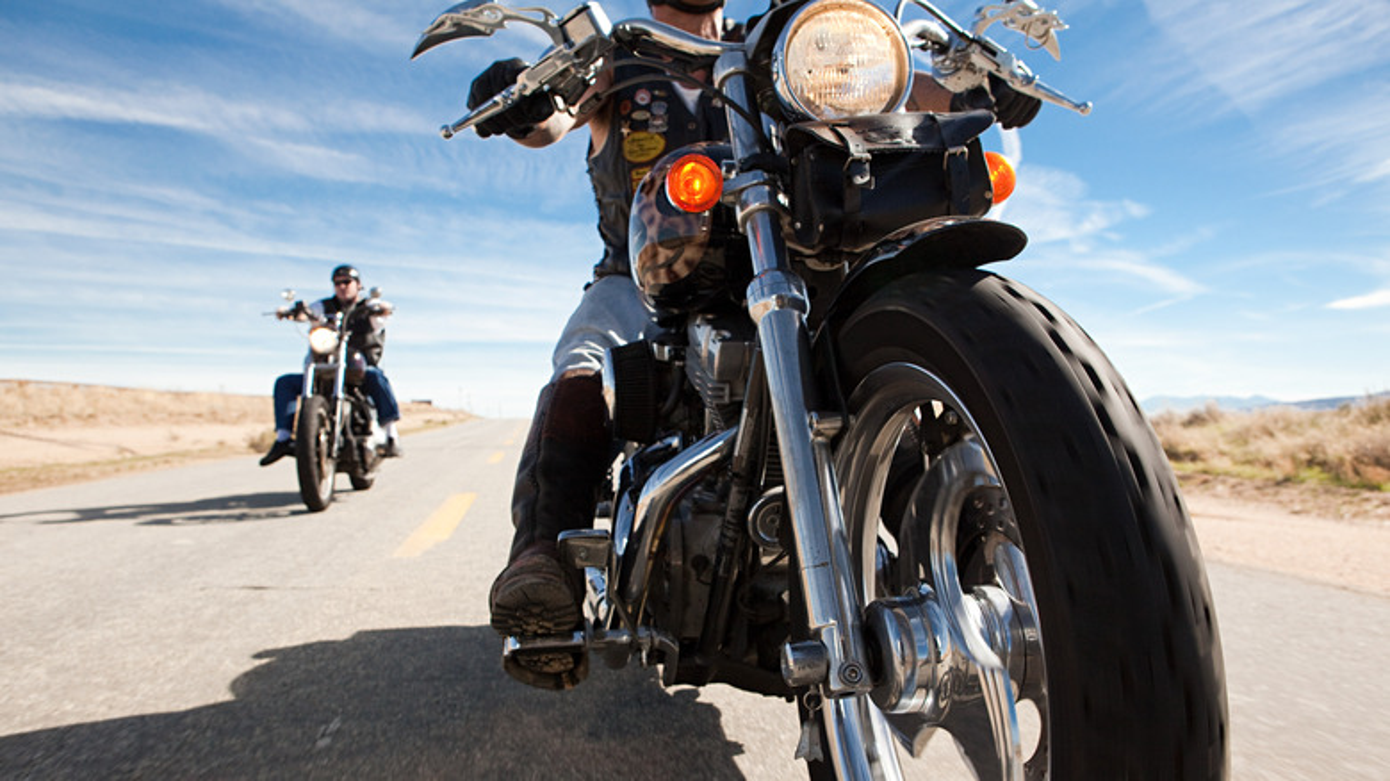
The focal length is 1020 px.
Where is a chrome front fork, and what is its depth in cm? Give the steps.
Position in the image: (795, 432)
Endpoints: (736, 52), (843, 694)
Size in the image = √((843 − 736)² + (694 − 52)²) = 651 px
True size ≈ 73.8 cm
Depth = focal length × true size / size in the image = 1020 × 73.8 / 651 = 115.6 cm
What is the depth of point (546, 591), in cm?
164.3
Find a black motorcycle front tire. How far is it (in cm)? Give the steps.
Position in the image: (1070, 519)
Endpoints: (945, 273), (1201, 776)
Size in the image = √((1201 − 945)² + (776 − 273)²) = 564 px
True size ≈ 49.5 cm
Depth = focal length × true size / size in the image = 1020 × 49.5 / 564 = 89.5 cm
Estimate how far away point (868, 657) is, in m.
1.116
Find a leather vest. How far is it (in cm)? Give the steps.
Position in the image: (642, 148)
Endpoints: (594, 277), (670, 81)
Size in the image = √((670 − 594)² + (277 − 81)²) = 210 px
True size ≈ 38.9 cm
Depth = focal length × true size / size in the image = 1020 × 38.9 / 210 = 188.9 cm
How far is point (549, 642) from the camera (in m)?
1.651
